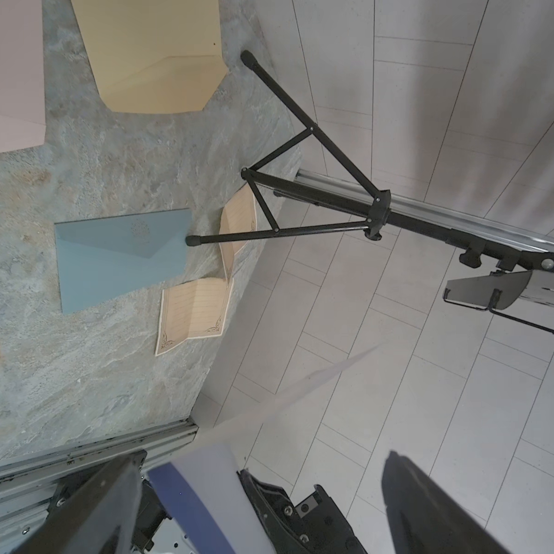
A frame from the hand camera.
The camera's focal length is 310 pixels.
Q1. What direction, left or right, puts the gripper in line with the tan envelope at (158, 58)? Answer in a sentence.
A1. Aligning the TCP with the tan envelope at (158, 58) requires a shift to the left.

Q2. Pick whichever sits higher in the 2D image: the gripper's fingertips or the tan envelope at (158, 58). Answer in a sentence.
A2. In the 2D image, the tan envelope at (158, 58) appears higher than the gripper's fingertips.

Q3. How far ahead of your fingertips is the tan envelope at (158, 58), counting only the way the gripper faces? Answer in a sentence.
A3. The fingertips would draw even with the tan envelope at (158, 58) after a forward move of 38.7 centimetres.

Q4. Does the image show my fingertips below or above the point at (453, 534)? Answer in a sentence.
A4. In the image, the fingertips are above the point at (453, 534).

